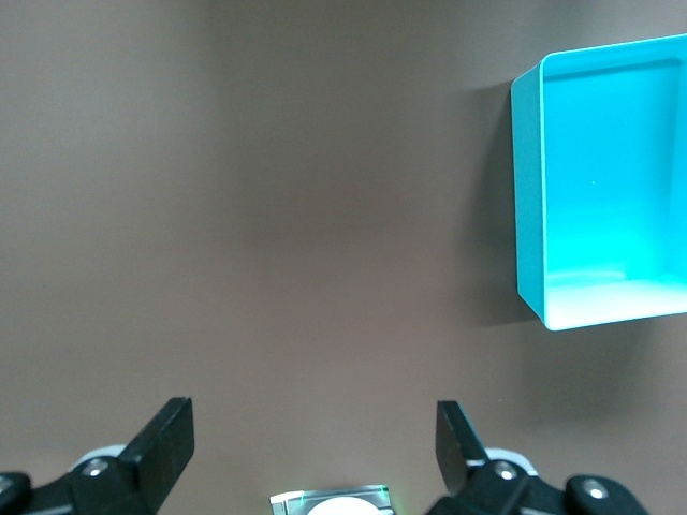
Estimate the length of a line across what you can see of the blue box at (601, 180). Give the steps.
True size ≈ 32.3 cm
Endpoints: (598, 48), (606, 322)
Size in pixels = √((606 − 598)² + (322 − 48)²) = 274 px
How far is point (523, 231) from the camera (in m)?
0.556
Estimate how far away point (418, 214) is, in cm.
57.6
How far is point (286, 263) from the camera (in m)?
0.588
